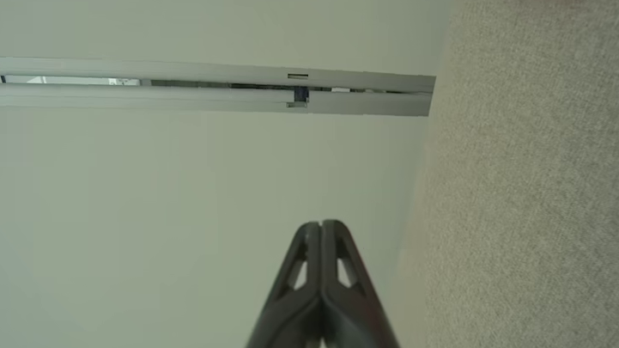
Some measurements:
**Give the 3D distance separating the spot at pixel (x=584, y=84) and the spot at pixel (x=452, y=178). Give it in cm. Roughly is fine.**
11

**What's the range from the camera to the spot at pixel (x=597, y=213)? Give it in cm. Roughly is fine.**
16

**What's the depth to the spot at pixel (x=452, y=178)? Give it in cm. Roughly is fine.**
27

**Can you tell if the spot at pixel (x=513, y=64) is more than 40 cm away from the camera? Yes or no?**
no

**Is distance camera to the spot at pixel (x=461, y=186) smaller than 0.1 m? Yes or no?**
no

